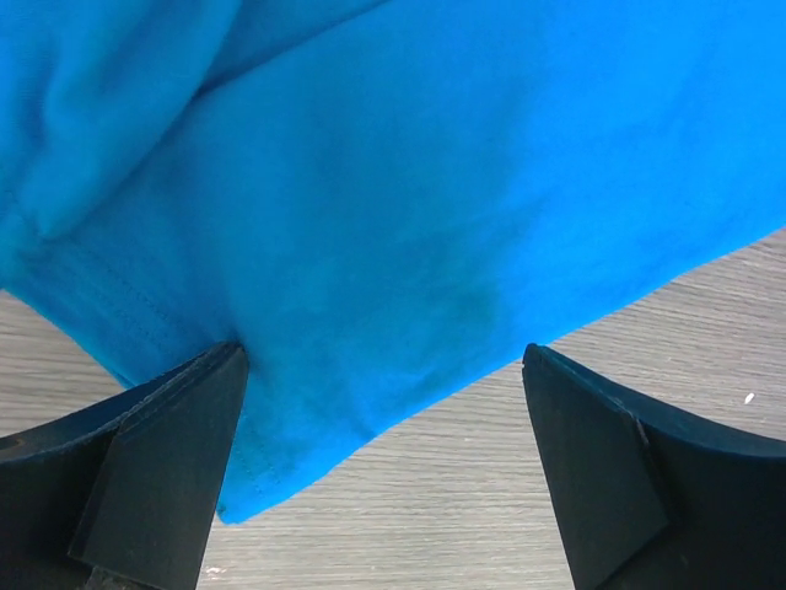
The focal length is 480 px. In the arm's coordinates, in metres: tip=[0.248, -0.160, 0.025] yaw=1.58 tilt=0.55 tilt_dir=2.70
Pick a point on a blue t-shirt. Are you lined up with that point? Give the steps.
Blue t-shirt: at (391, 193)
Spot straight below the gripper: (374, 340)
Gap right in the image: about 0.005 m
Gap up in the image: about 0.048 m
Image right, in the arm's axes = (cos(yaw), sin(yaw)) = (cos(1.58), sin(1.58)) = (-0.009, 1.000)
Image up, in the arm's axes = (-sin(yaw), cos(yaw)) = (-1.000, -0.009)
Move = gap right * image right + gap up * image up = 0.005 * (-0.009, 1.000) + 0.048 * (-1.000, -0.009) = (-0.048, 0.005) m
Goal = tip + move = (0.248, -0.160) + (-0.048, 0.005) = (0.200, -0.155) m
Length of the move = sqrt((-0.048)^2 + 0.005^2) = 0.048 m
Lined up (within 0.02 m)? 0.048 >= 0.02, so no
